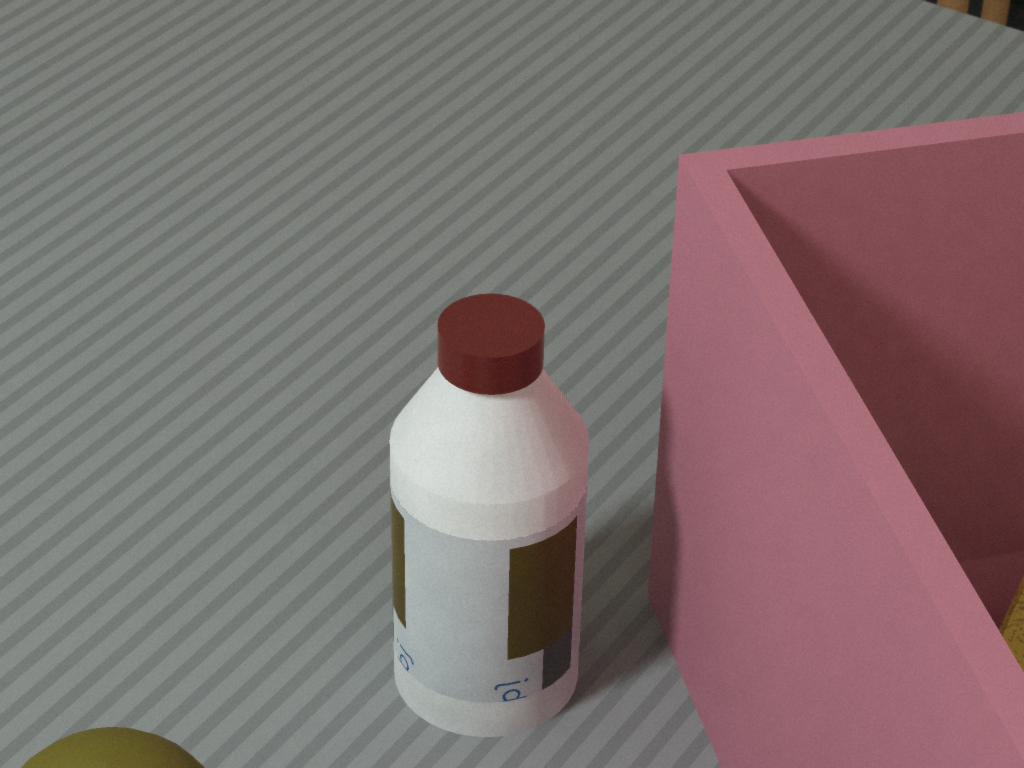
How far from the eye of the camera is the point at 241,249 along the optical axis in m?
0.918

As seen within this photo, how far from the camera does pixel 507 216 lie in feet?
3.082

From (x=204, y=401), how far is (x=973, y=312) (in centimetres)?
28.4

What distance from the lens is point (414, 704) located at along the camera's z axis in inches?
28.41

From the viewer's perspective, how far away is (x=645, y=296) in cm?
89.8

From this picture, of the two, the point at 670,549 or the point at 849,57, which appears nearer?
the point at 670,549

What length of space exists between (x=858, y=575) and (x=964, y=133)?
0.167 meters

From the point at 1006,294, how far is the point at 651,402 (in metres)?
0.172

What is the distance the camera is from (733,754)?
693mm

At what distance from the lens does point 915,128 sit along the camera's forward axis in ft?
2.214

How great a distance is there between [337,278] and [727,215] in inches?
11.58

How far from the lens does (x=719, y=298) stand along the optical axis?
0.643 meters

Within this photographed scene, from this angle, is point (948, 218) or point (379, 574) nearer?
point (948, 218)

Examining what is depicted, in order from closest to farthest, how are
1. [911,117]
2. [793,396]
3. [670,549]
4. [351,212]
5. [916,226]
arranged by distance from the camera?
[793,396] → [916,226] → [670,549] → [351,212] → [911,117]

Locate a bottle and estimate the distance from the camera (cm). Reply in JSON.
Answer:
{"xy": [488, 527], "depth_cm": 66.4}

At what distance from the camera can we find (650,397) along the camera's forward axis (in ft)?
2.785

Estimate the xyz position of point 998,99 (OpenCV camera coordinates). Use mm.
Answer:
(210, -123, 1017)

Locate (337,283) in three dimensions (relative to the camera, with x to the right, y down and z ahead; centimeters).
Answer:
(-6.7, -3.9, 90.1)
